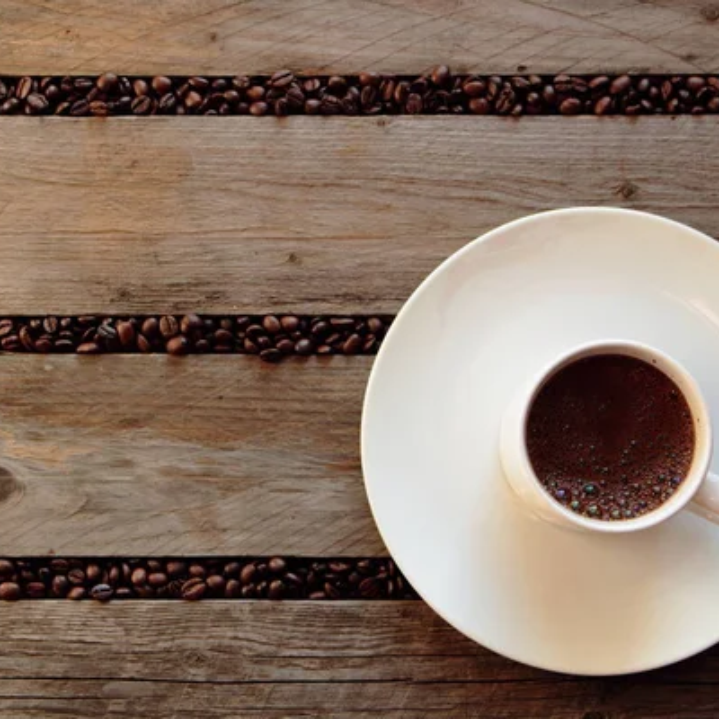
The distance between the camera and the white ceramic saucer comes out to 22.6 inches.
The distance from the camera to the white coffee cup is 21.3 inches.
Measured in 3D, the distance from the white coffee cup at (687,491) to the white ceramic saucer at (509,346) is 3.1 inches.
